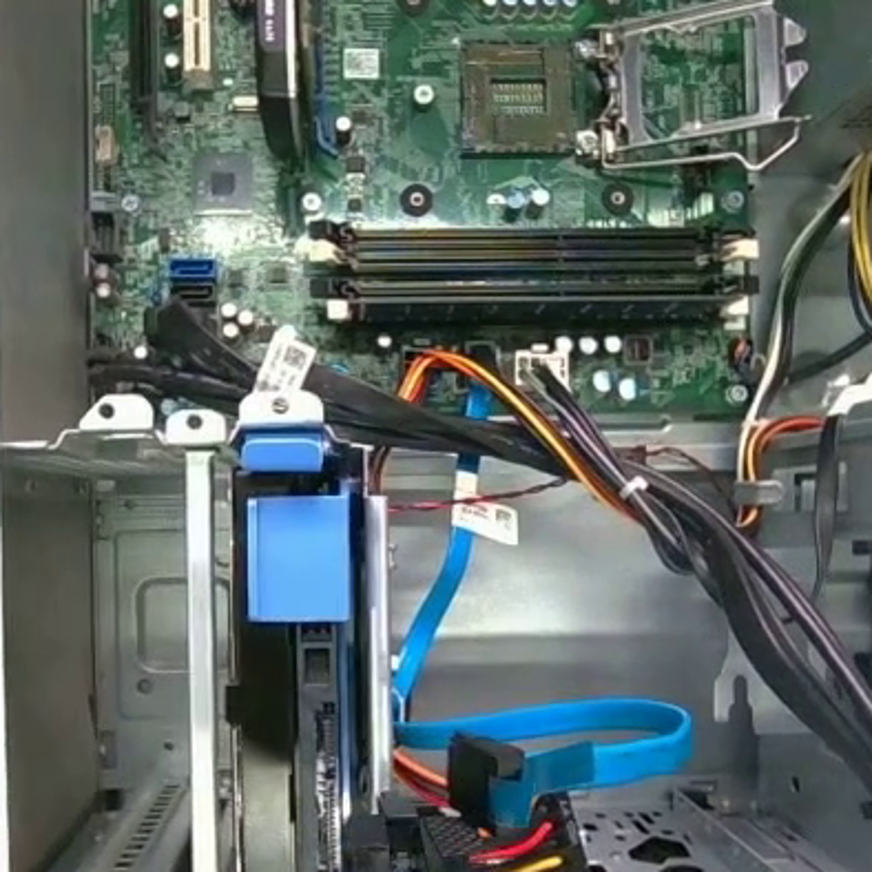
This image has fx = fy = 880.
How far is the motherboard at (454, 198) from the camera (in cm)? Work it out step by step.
True size ≈ 24.5 cm
Edge pixels: (91, 198), (749, 198)
Size in the image = 749 − 91 = 658 px
Distance from the camera = focal length × true size ÷ size in the image = 880 × 24.5 ÷ 658 = 32.8 cm
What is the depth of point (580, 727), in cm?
22.4
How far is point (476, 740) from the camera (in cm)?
16.0
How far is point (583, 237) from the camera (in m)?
0.322
